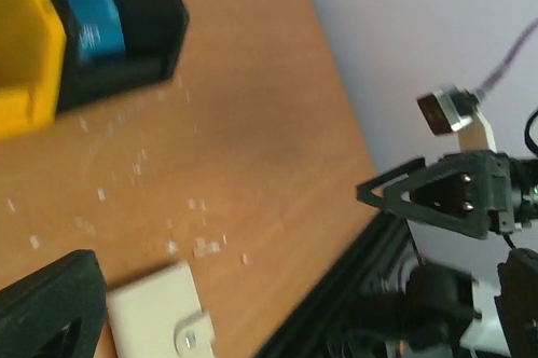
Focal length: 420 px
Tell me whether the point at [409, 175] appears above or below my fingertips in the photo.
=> above
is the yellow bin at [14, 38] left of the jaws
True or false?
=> true
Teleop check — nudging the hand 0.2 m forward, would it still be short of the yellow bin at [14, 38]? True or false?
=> false
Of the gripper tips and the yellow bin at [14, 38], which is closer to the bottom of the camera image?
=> the gripper tips
